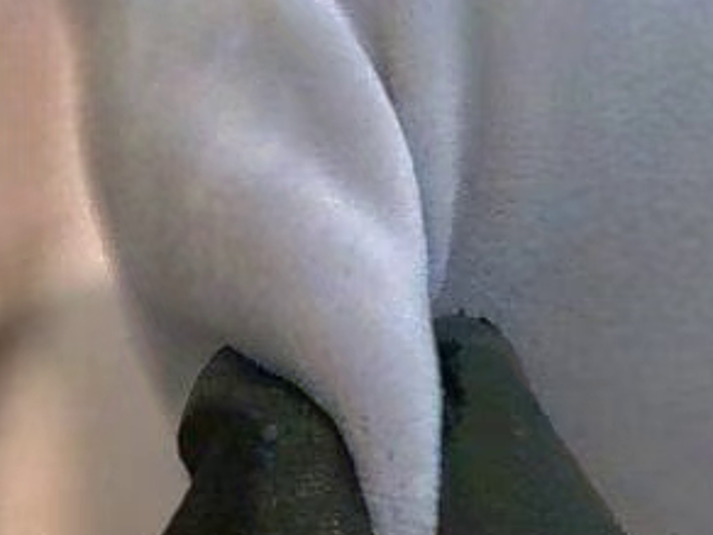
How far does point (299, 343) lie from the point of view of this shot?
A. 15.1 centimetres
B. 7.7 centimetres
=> B
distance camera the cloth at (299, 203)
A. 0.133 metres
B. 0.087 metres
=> B
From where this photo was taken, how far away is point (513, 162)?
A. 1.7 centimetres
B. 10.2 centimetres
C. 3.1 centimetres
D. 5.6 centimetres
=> B
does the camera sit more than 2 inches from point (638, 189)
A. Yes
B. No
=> A
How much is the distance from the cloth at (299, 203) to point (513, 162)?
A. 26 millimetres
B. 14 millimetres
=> A
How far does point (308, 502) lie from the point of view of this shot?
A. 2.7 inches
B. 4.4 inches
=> A
